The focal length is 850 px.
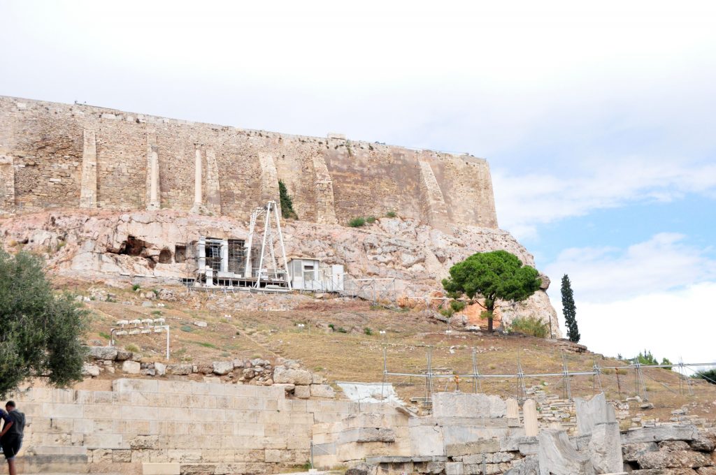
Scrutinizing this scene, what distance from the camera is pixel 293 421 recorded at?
15016mm

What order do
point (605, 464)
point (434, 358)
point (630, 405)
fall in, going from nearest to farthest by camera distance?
point (605, 464), point (630, 405), point (434, 358)

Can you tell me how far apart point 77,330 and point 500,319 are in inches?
1027

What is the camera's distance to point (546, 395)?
840 inches

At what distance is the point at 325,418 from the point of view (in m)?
15.4

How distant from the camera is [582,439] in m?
10.3

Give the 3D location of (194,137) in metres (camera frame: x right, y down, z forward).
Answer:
(-7.95, -4.83, 40.97)

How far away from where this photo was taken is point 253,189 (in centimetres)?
4125

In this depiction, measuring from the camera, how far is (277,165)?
42.7 metres

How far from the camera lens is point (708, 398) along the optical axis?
20.6 meters

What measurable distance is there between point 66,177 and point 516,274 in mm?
19920

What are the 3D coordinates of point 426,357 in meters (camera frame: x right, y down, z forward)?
(2.02, 3.54, 24.80)

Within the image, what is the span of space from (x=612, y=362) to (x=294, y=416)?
16.7m

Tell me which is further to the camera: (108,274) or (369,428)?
(108,274)

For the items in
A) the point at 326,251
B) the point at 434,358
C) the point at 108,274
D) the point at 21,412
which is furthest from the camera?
the point at 326,251

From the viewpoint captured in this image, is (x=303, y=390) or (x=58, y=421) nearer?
(x=58, y=421)

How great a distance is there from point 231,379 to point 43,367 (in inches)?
194

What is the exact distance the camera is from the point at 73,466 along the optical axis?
38.2ft

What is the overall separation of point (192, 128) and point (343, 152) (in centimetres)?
830

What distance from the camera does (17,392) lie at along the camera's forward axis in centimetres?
1238

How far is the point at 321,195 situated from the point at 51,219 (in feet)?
45.1

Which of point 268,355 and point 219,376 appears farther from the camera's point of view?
point 268,355

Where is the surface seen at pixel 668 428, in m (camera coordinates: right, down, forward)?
(3.58, 2.20, 9.74)
